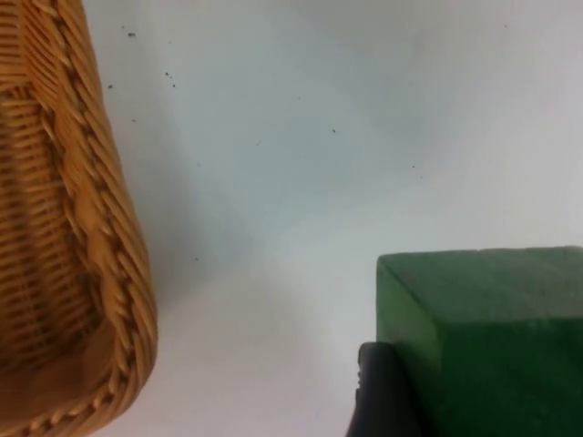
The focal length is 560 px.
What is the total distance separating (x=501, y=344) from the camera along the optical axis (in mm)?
87

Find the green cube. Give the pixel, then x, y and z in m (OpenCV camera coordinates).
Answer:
[483, 338], at (0.029, 0.017, 0.086)

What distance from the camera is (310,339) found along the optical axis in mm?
277

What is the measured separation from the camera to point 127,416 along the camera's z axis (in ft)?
0.859

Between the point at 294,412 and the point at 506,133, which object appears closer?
the point at 294,412

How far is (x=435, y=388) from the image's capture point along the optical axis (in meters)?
0.088

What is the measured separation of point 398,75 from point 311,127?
0.189ft

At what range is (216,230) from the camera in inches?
11.07

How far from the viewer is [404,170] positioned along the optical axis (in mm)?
297

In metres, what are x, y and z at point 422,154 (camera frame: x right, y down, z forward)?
(0.068, -0.040, 0.300)

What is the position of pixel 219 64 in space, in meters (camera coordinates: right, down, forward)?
(-0.040, -0.087, 0.297)

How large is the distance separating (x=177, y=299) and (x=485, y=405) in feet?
0.678

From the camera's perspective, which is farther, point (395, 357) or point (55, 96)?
point (55, 96)

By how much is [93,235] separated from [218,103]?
105 mm

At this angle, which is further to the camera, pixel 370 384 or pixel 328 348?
pixel 328 348

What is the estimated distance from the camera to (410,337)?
4.03 inches

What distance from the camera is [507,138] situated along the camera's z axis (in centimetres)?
30.7

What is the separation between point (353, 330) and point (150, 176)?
12.8cm
